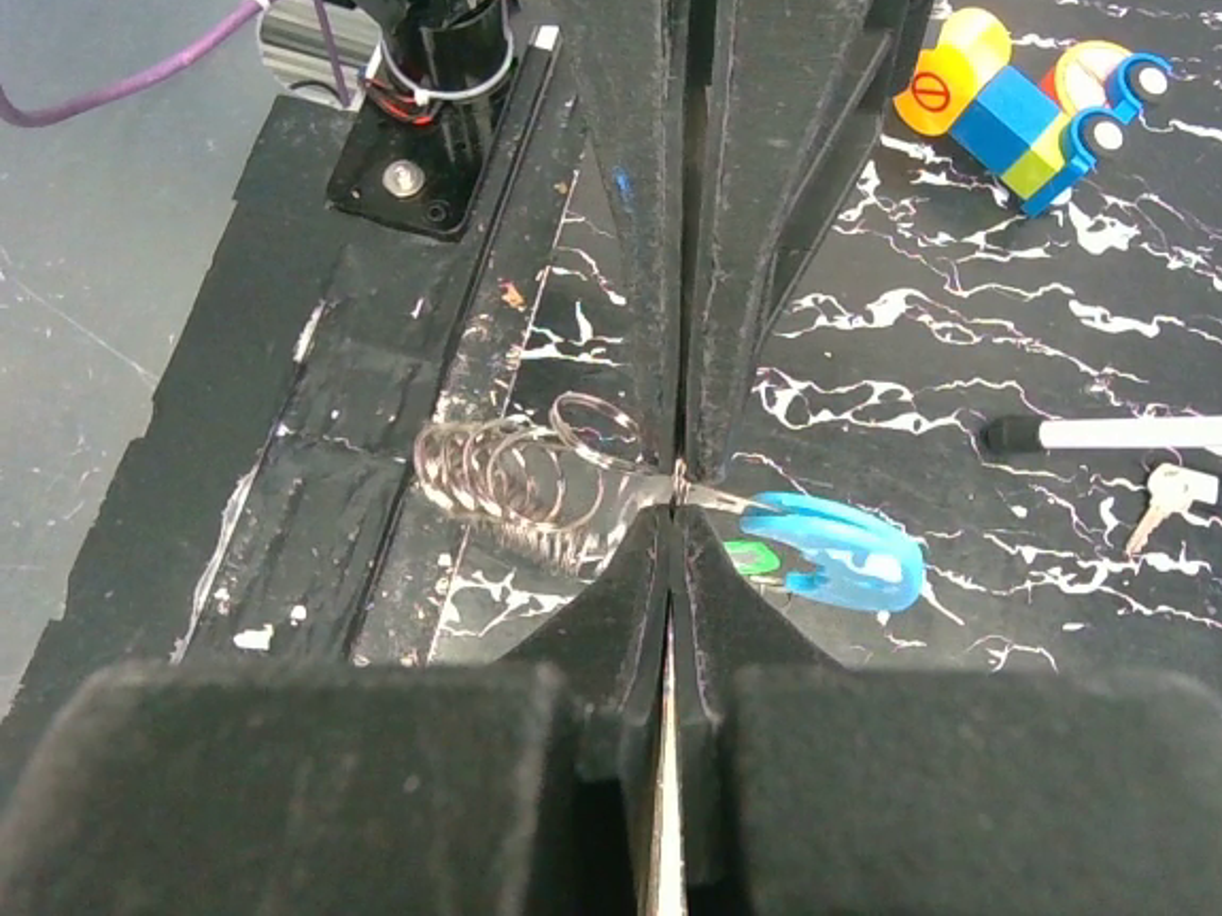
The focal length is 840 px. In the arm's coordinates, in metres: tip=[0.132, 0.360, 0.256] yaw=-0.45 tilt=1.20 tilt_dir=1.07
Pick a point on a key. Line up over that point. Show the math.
Key: pixel (1178, 489)
Where the gripper would land: (672, 525)
Offset right in the image ≈ 0.293 m
Offset up in the image ≈ 0.074 m
Image right, in the arm's axes = (cos(yaw), sin(yaw)) = (cos(-0.45), sin(-0.45)) = (0.900, -0.435)
Image up, in the arm's axes = (-sin(yaw), cos(yaw)) = (0.435, 0.900)
Move = offset right * image right + offset up * image up = 0.293 * (0.900, -0.435) + 0.074 * (0.435, 0.900) = (0.296, -0.061) m
New position = tip + move = (0.132, 0.360) + (0.296, -0.061) = (0.428, 0.299) m
Length of the move = sqrt(0.296^2 + (-0.061)^2) = 0.302 m
Lined up before the move (within 0.02 m)? 0.302 >= 0.02, so no
